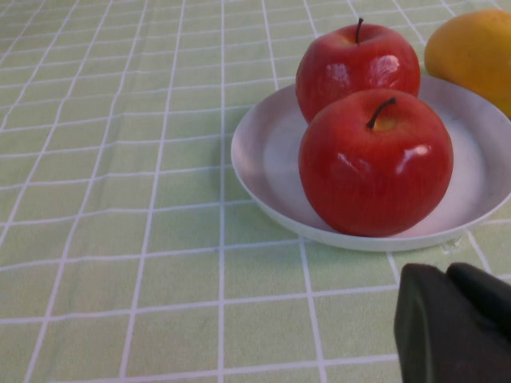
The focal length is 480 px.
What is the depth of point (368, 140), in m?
0.236
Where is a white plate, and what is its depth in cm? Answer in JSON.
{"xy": [268, 133], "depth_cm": 35.9}
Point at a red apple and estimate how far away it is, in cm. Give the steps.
Position in the image: (375, 159)
Edge pixels: (306, 197), (444, 128)
Span in pixels = sqrt((444 - 306)^2 + (197 - 128)^2) = 154 px
Physical span: about 7.8 cm
Depth = focal length * physical span / span in pixels = 480 * 7.8 / 154 = 24.3 cm
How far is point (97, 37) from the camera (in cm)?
53.7
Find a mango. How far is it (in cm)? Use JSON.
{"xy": [467, 52], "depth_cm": 34.2}
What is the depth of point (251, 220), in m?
0.301
